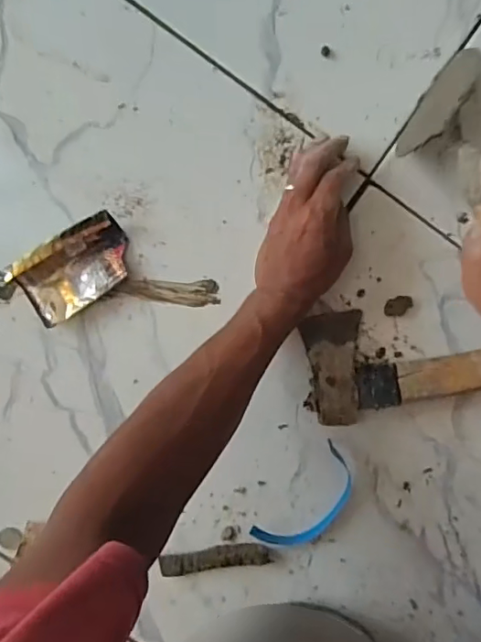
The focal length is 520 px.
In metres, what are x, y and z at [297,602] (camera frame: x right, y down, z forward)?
(0.056, 0.280, 0.515)

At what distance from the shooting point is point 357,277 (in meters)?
0.49

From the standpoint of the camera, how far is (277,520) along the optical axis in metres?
0.51

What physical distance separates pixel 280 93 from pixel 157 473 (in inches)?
13.48

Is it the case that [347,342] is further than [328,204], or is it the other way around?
[347,342]

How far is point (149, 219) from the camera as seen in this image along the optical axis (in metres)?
0.48

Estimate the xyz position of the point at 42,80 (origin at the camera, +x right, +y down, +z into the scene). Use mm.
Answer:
(-175, -211, 466)

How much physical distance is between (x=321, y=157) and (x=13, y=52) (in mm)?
287

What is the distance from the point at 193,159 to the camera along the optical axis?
1.568ft

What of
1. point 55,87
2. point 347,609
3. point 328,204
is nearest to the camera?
point 328,204

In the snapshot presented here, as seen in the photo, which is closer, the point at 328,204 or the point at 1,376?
the point at 328,204

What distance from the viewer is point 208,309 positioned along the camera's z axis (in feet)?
1.61

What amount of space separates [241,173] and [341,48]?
5.38 inches

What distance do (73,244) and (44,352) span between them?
0.11 meters

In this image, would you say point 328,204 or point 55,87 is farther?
point 55,87

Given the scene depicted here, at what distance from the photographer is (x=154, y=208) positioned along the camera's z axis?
0.48 metres

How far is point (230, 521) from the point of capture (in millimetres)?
510

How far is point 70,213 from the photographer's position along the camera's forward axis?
0.48 m

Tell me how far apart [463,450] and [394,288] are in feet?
0.56

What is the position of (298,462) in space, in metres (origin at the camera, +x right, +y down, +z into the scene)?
(0.055, 0.138, 0.506)

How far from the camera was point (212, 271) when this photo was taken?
0.49m

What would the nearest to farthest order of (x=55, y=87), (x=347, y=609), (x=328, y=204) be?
1. (x=328, y=204)
2. (x=55, y=87)
3. (x=347, y=609)

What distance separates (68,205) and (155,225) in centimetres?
8.1
